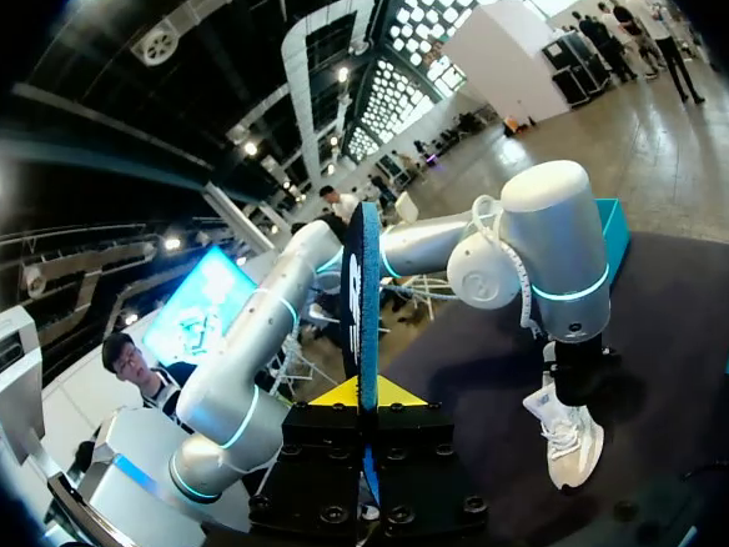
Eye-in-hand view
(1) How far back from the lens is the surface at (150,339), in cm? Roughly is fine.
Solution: 152 cm
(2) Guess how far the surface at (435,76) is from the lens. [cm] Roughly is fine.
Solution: 564 cm
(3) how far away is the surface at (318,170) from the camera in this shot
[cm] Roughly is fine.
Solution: 742 cm
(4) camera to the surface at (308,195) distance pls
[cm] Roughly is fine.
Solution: 759 cm
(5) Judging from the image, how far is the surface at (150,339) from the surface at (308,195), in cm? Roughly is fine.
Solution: 671 cm
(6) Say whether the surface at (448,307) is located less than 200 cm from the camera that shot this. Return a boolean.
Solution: True
